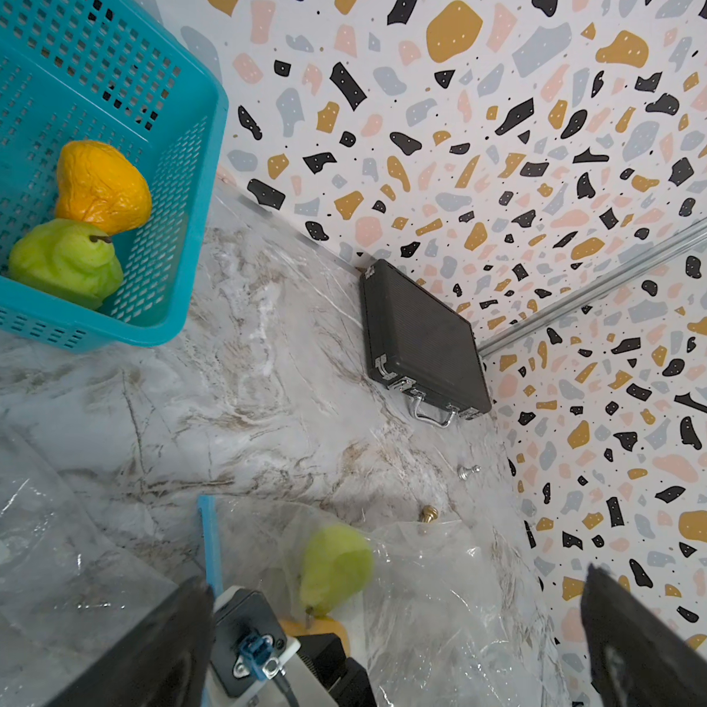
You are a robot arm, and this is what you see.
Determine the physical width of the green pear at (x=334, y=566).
6.8 cm

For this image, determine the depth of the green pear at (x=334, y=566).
37.7 cm

